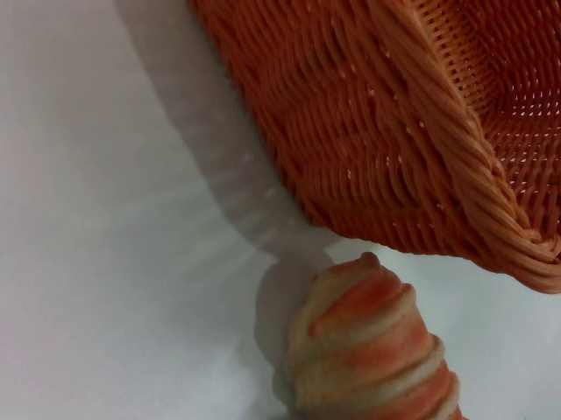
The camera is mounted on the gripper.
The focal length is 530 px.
Q1. Estimate, in the real 3D scene, the distance from the orange basket @ (386, 131) to the long bread @ (368, 351). Round it. Spell it out.
A1. Seven centimetres

Q2. Please determine whether the orange basket @ (386, 131) is closer to the camera than pixel (252, 255).
A2. Yep

Q3. Give me the depth of the long bread @ (368, 351). Round it. Spell it out.
A3. Seventeen centimetres

Q4. I'd like the distance from the camera to pixel (120, 191). Round it. Spell it out.
A4. Eighteen centimetres

Q5. Please report the distance between the lens and pixel (446, 144). Round it. Spell it out.
A5. Fourteen centimetres

